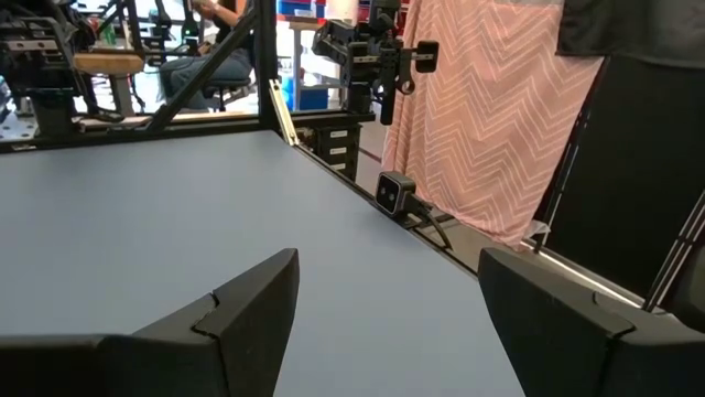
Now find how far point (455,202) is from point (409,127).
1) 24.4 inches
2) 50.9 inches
1)
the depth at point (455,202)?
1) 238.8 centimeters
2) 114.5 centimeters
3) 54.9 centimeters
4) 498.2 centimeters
1)
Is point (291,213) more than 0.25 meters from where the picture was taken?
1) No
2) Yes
2)
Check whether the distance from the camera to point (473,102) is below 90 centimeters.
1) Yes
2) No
2)
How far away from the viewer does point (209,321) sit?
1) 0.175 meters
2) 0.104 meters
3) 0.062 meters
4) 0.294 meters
3)
